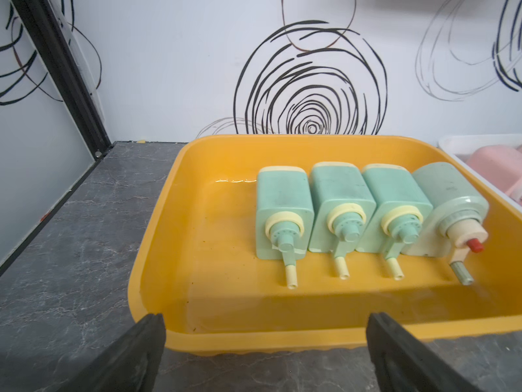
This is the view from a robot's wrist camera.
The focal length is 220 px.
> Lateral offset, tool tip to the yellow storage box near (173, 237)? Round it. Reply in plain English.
Something like 4 in to the left.
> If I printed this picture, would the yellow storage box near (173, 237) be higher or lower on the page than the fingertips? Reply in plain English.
The yellow storage box near (173, 237) is higher in the picture.
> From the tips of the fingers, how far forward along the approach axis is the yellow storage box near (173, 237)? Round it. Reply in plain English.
Something like 5 in.
